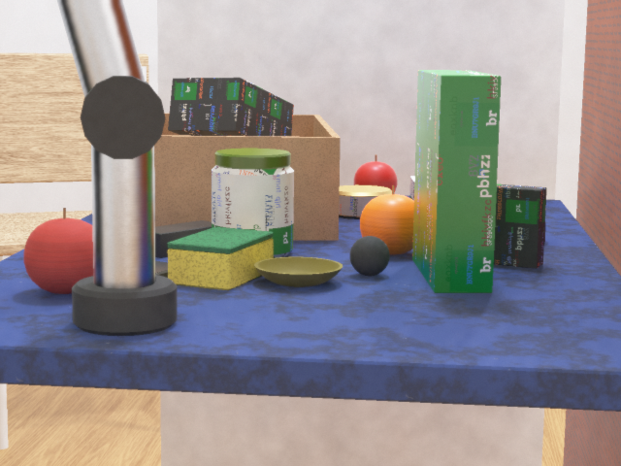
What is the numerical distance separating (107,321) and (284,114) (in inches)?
27.19

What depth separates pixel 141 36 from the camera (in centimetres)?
402.0

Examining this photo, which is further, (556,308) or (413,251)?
(413,251)

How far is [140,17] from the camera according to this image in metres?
4.008

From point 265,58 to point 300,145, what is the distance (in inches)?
23.90

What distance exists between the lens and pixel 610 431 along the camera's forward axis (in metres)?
1.363

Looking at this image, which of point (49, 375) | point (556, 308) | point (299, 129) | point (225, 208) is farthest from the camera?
point (299, 129)

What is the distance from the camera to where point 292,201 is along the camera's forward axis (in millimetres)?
1247

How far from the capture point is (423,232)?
1158mm

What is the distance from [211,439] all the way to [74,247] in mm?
1061

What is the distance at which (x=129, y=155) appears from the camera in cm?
89.7

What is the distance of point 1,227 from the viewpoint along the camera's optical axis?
2.651 meters

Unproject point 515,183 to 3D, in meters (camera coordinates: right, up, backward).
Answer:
(0.336, 0.080, -1.902)

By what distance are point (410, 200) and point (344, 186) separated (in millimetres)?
311

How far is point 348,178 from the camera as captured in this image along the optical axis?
1929mm

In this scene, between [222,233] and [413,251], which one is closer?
[222,233]

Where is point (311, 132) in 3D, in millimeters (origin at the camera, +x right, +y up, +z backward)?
(2, 147, -1705)
